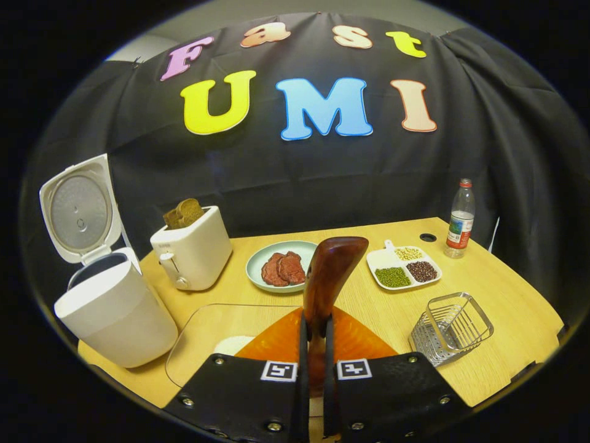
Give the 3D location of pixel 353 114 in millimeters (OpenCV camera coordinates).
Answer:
(209, -467, 626)

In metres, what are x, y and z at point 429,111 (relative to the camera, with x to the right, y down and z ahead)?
(0.567, -0.556, 0.580)

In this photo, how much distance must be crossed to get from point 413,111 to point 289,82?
1.716 ft

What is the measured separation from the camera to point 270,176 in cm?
71.5

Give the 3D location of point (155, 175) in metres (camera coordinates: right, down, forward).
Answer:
(-0.602, -0.220, 0.663)

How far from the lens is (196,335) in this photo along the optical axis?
286 millimetres

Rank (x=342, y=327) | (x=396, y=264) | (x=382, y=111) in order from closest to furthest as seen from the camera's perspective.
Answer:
(x=342, y=327), (x=396, y=264), (x=382, y=111)

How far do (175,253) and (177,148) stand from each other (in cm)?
53.8

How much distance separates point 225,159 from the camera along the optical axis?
680 mm

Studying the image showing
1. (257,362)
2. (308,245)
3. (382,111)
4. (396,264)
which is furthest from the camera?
(382,111)

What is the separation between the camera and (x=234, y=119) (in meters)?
0.624

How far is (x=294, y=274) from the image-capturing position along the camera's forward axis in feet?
1.404

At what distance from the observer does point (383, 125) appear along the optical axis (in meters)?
0.636

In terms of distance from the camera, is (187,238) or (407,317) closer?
(407,317)

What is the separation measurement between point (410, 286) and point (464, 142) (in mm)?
777

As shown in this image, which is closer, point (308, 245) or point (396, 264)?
point (396, 264)

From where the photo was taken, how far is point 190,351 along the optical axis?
0.804 feet

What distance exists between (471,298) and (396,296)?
0.177 metres

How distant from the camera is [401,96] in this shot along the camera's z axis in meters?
0.576

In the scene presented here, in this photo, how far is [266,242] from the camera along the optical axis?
64.5 centimetres

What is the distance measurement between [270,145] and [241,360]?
0.722 metres

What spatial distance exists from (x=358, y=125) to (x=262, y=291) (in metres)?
0.709

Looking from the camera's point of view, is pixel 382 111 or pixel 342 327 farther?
pixel 382 111
